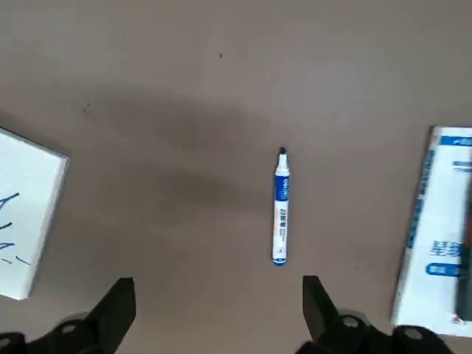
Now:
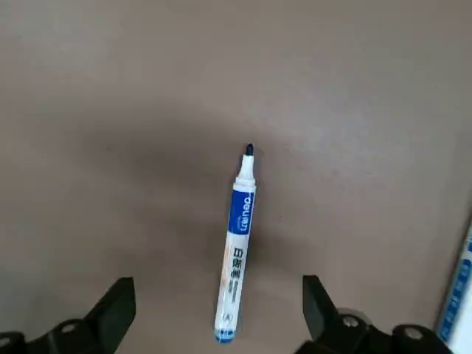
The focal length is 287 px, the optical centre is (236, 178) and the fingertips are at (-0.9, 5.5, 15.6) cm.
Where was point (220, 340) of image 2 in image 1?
[275, 264]
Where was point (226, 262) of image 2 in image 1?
[276, 219]
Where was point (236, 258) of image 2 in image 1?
[282, 215]
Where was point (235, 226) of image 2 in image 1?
[279, 196]
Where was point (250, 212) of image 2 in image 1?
[288, 188]
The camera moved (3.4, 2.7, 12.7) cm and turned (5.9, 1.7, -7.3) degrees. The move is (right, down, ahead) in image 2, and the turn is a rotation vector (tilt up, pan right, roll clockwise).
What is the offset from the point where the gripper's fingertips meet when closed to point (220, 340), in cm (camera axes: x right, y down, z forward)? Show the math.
Same point in image 1: (275, 264)
Lens distortion: small
Without the rotation = (275, 264) rotated by (-5.9, -1.7, 7.3) degrees = (254, 301)
Parallax in y = 301 - 340 = -39 px
Pixels from centre = 301 - 178 = 123 px
Depth = (focal length · move down - pixels from centre · move ahead) / parallax = (287 · 2.7 - 123 · 12.7) / (-39) = (774.9 - 1562.1) / (-39) = -787.2 / (-39) = 20.2 cm
Right of the camera ≈ -1.2 cm
Down from the camera ≈ 11.6 cm
From the fingertips = (right, down, depth) - fingertips = (-1.2, 11.6, 20.2) - (-0.9, 5.5, 15.6) = (-0.3, 6.1, 4.6) cm
Between the fingers? no
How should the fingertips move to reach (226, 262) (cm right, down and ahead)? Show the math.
Same point in image 1: (276, 219)
Lens distortion: small
Without the rotation = (276, 219) rotated by (-5.9, -1.7, 7.3) degrees = (261, 254)
Parallax in x = 261 - 226 = 35 px
Pixels from centre = 261 - 236 = 25 px
Depth = (focal length · move right - pixels from centre · move ahead) / parallax = (287 · 3.4 - 25 · 12.7) / 35 = (975.8 - 317.5) / 35 = 658.3 / 35 = 18.8 cm
Right of the camera = (x - centre x) · depth / focal length = (226 - 236) · 18.8 / 287 = -0.7 cm
Down from the camera = (y - centre y) · depth / focal length = (262 - 178) · 18.8 / 287 = 5.5 cm
From the fingertips = (right, down, depth) - fingertips = (-0.7, 5.5, 18.8) - (-0.9, 5.5, 15.6) = (0.2, 0.0, 3.2) cm
Between the fingers? no
